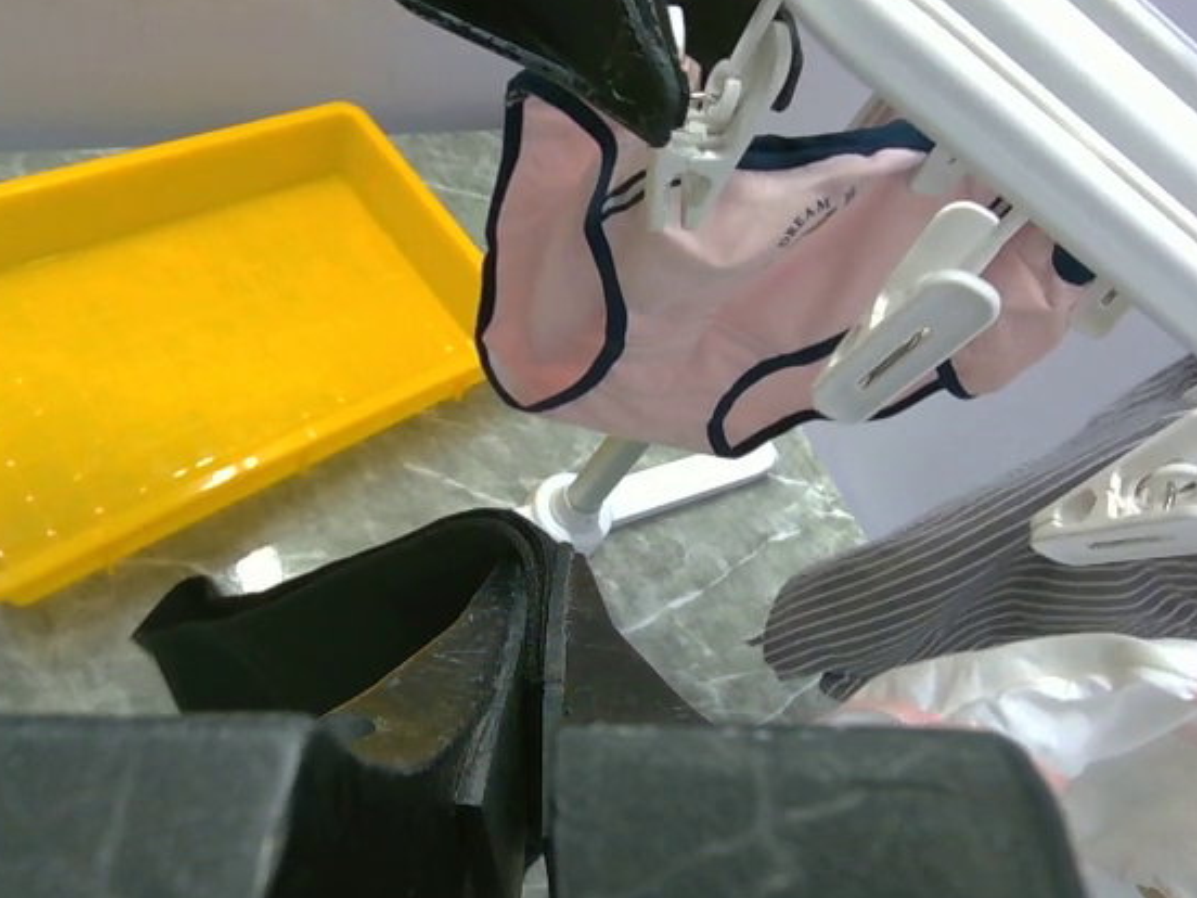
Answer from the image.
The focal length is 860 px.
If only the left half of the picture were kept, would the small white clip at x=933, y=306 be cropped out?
yes

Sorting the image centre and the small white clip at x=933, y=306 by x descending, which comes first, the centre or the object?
the object

